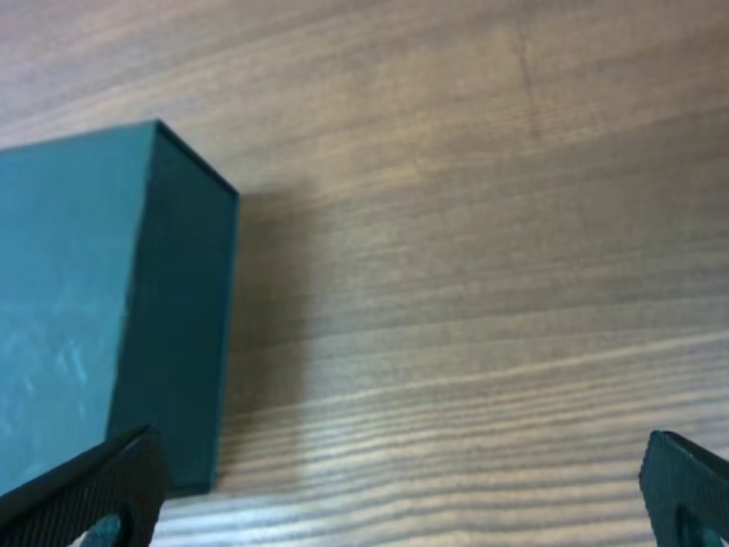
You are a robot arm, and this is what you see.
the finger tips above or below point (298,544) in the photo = above
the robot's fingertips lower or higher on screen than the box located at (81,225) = lower
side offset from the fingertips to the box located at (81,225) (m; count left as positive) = 0.158
